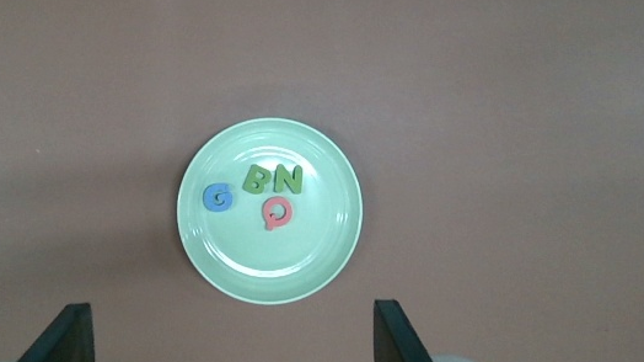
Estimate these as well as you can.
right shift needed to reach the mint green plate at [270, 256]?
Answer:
Yes
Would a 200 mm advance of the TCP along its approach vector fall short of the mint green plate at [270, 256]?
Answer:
Yes
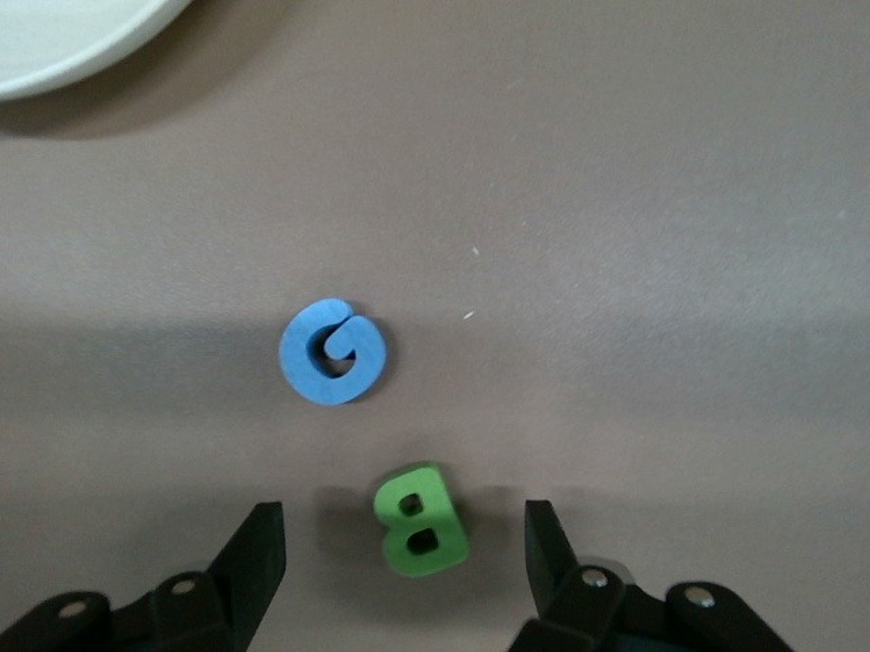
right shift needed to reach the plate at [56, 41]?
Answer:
No
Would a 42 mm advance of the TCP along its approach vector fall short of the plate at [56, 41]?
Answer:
No
